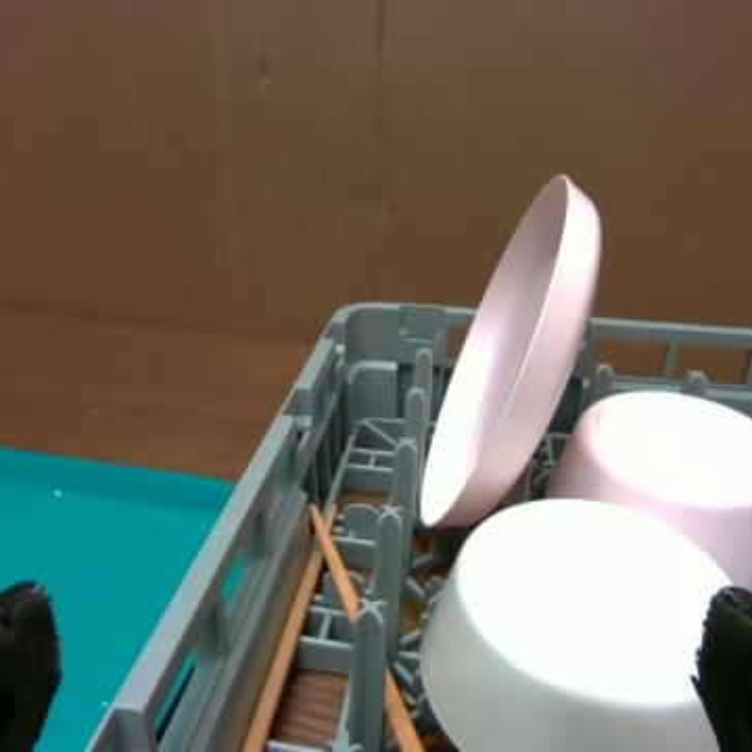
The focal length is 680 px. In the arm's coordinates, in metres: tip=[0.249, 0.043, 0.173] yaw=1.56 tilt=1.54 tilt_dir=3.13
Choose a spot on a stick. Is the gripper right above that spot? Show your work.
Stick: pixel (397, 713)
Going straight down, the gripper lands: below the image
Error right in the image: about 0.011 m
Error up in the image: about 0.095 m
Image right, in the arm's axes = (cos(yaw), sin(yaw)) = (cos(1.56), sin(1.56)) = (0.011, 1.000)
Image up, in the arm's axes = (-sin(yaw), cos(yaw)) = (-1.000, 0.011)
Move = error right * image right + error up * image up = 0.011 * (0.011, 1.000) + 0.095 * (-1.000, 0.011) = (-0.095, 0.012) m
Target = tip + move = (0.249, 0.043) + (-0.095, 0.012) = (0.154, 0.055) m
Distance to move = sqrt((-0.095)^2 + 0.012^2) = 0.096 m
Lined up (within 0.02 m)? 0.096 >= 0.02, so no
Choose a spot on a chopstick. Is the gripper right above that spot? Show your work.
Chopstick: pixel (301, 596)
Going straight down, the gripper lands: below the image
Error right in the image: about -0.032 m
Error up in the image: about 0.169 m
Image right, in the arm's axes = (cos(yaw), sin(yaw)) = (cos(1.56), sin(1.56)) = (0.011, 1.000)
Image up, in the arm's axes = (-sin(yaw), cos(yaw)) = (-1.000, 0.011)
Move = error right * image right + error up * image up = -0.032 * (0.011, 1.000) + 0.169 * (-1.000, 0.011) = (-0.169, -0.030) m
Target = tip + move = (0.249, 0.043) + (-0.169, -0.030) = (0.080, 0.013) m
Distance to move = sqrt((-0.169)^2 + (-0.030)^2) = 0.172 m
Lined up (within 0.02 m)? 0.172 >= 0.02, so no
